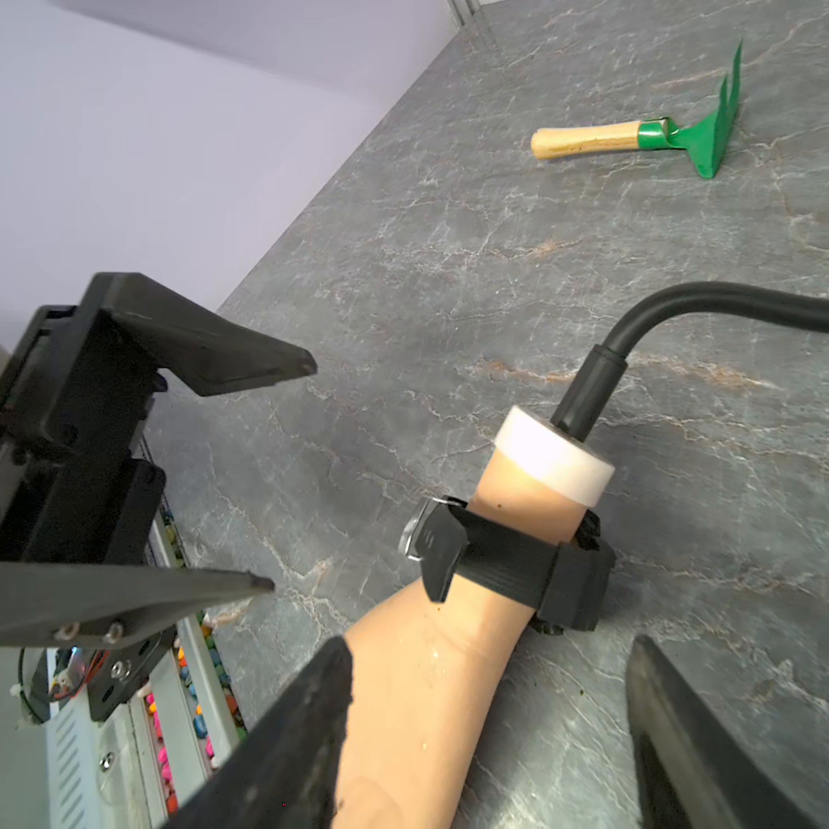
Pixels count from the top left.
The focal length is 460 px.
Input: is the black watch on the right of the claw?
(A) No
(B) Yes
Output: (B) Yes
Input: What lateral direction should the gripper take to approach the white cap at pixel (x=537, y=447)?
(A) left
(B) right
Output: (B) right
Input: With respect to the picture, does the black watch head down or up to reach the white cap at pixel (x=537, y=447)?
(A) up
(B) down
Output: (A) up
